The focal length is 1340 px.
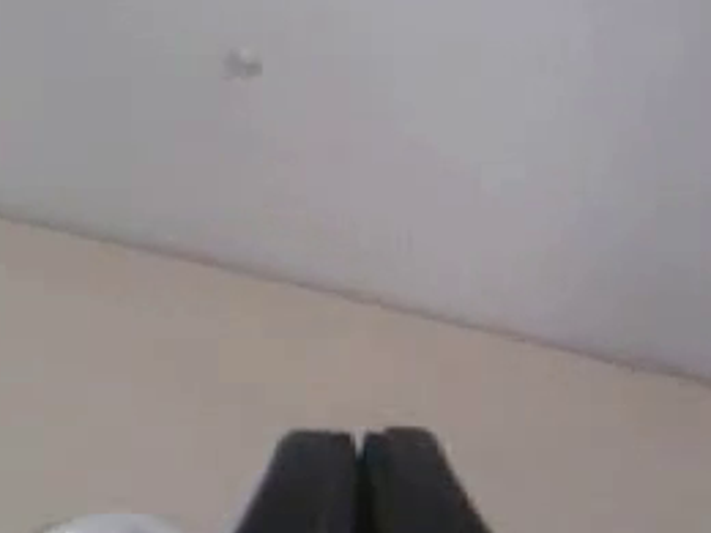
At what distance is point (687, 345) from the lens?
0.639 metres

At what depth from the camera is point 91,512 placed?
1.912 feet

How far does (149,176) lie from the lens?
29.30 inches

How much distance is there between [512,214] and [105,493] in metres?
0.227

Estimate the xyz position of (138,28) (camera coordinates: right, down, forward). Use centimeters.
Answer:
(-11.3, -12.4, 69.3)

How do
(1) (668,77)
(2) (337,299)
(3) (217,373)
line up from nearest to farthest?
(1) (668,77) → (3) (217,373) → (2) (337,299)

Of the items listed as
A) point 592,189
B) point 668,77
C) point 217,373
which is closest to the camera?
point 668,77

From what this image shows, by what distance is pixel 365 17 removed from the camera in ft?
2.053

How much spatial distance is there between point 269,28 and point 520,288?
17.8cm

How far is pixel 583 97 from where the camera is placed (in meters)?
0.596

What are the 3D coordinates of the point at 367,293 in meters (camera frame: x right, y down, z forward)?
(0.006, 0.014, 0.714)

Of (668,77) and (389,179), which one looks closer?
(668,77)

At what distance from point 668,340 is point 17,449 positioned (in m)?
0.305

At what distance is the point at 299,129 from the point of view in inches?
26.74

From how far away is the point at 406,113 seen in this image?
2.113ft

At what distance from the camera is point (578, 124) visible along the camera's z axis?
604 mm

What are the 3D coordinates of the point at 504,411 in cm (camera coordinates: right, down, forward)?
(6.9, 6.7, 63.1)

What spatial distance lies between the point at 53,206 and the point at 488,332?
0.902 feet

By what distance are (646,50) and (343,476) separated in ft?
1.614

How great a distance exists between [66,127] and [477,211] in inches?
9.75

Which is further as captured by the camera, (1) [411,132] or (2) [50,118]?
(2) [50,118]

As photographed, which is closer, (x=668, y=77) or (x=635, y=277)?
(x=668, y=77)

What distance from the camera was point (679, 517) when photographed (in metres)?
0.567
